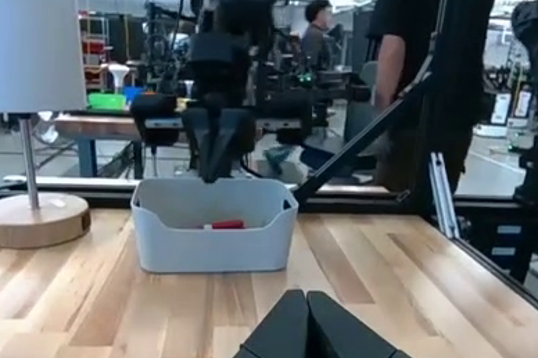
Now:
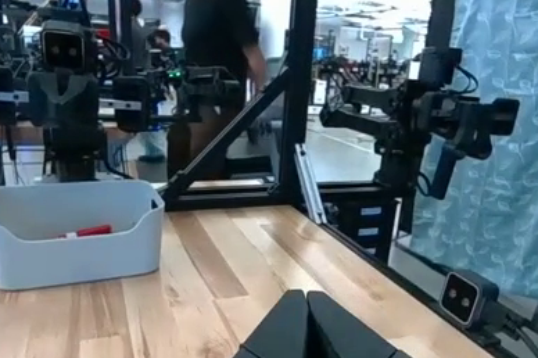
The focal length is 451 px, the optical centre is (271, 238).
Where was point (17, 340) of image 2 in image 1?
[159, 318]
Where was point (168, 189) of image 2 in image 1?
[297, 190]
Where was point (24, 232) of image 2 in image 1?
[167, 221]
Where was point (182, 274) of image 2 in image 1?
[308, 274]
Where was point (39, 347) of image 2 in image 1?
[178, 327]
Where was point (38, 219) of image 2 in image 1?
[180, 210]
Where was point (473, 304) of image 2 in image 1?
out of view
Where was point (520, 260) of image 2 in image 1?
out of view
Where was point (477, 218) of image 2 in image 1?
out of view
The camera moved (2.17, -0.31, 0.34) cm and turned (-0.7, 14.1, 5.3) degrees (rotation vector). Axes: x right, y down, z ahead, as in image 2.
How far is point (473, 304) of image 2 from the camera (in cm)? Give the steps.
In image 1: out of view, so can't triangulate
Depth ≈ 44.0 cm
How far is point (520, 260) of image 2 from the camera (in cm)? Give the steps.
In image 1: out of view, so can't triangulate
Depth ≈ 228.6 cm
